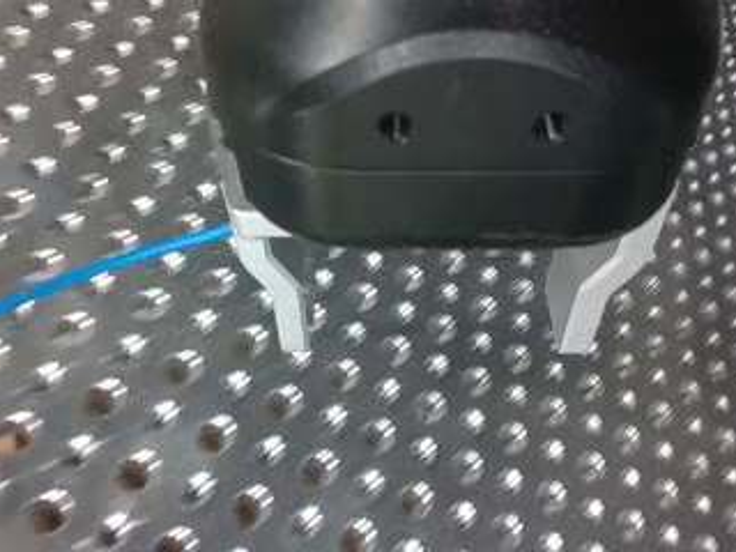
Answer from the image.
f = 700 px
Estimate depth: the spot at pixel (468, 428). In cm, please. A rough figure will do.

21 cm

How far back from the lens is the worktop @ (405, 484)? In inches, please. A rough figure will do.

7 in

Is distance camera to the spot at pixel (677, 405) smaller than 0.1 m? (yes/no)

no

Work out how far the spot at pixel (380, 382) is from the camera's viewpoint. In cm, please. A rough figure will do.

20 cm

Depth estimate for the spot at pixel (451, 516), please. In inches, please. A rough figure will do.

7 in

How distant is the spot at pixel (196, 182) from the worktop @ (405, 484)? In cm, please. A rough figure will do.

11 cm

